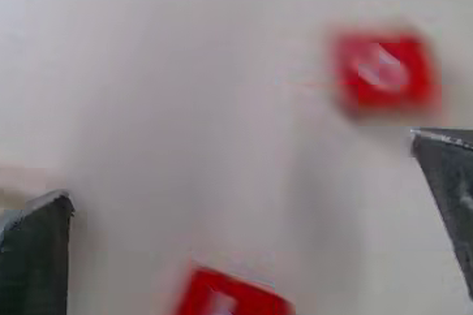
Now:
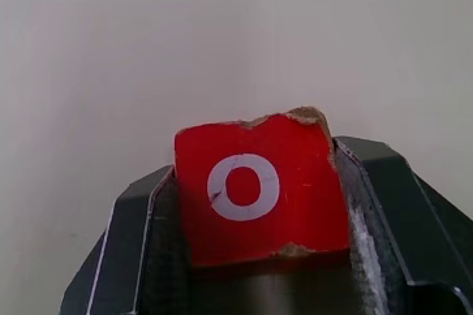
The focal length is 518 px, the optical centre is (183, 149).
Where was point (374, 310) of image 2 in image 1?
on the gripper
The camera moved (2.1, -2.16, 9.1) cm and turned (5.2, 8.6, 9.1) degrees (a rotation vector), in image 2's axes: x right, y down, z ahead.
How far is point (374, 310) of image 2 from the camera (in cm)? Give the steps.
Same point in image 1: it moves with the camera, so can't triangulate
Depth by eye ≈ 7.5 cm
